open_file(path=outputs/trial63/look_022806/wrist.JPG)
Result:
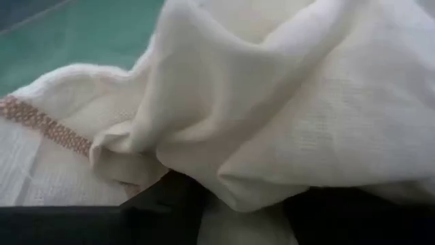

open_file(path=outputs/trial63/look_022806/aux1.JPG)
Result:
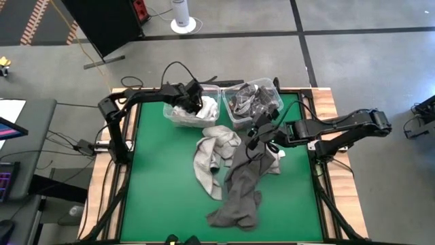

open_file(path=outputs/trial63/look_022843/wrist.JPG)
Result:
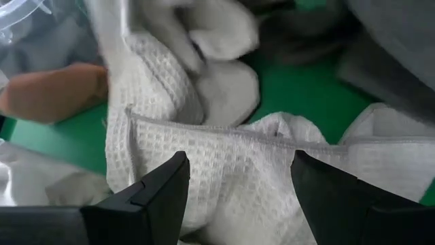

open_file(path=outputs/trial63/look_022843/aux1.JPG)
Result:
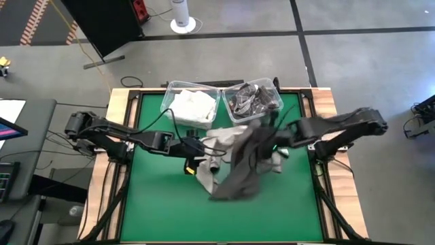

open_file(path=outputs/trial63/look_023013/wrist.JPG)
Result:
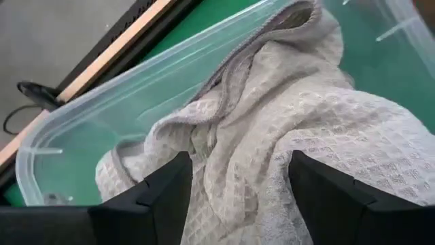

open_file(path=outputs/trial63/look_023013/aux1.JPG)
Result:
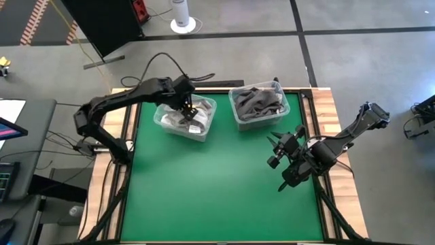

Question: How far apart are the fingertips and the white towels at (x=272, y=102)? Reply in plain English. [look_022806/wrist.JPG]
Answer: From the fingertips, the distance to the white towels at (x=272, y=102) comes to 5.5cm.

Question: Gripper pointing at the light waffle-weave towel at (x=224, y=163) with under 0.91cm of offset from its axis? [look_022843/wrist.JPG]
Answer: Nope

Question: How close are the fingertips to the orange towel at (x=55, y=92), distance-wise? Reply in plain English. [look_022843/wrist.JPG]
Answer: The distance separating the orange towel at (x=55, y=92) from the fingertips is 24.2cm.

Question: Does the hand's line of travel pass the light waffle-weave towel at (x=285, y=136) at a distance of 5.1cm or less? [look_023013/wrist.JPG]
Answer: Yep

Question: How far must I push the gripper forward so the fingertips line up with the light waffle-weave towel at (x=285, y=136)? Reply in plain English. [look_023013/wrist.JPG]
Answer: For the fingertips to be even with the light waffle-weave towel at (x=285, y=136), the arm must advance 1.2cm.

